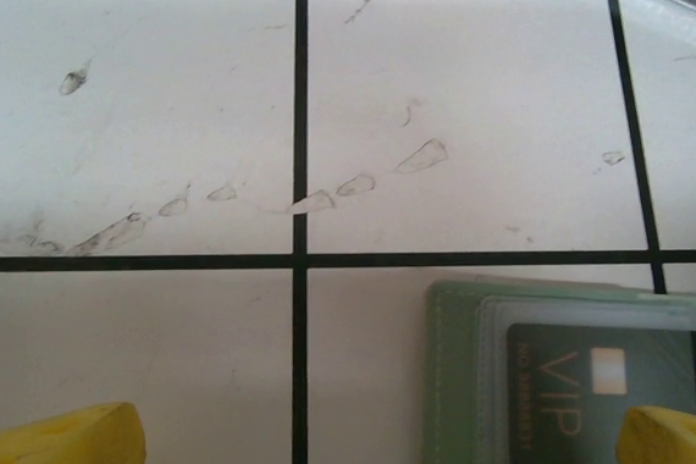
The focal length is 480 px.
To center the gripper on the black VIP card located at x=575, y=377, go left or right?
right
How far is the black VIP card located at x=575, y=377 beyond where the jaws currently end, along the gripper axis?
23 mm
